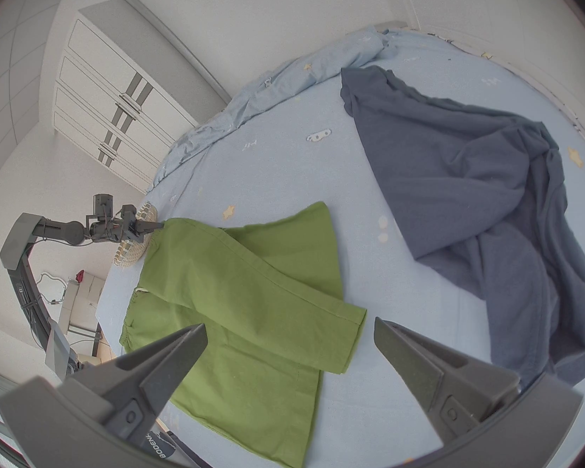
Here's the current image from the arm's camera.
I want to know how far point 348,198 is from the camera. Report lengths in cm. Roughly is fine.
23 cm
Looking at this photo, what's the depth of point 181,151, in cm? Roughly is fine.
84 cm
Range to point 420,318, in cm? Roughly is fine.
13 cm
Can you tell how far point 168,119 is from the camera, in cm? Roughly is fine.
112 cm
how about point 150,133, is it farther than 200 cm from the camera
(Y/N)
N
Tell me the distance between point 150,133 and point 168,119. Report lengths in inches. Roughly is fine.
11 in
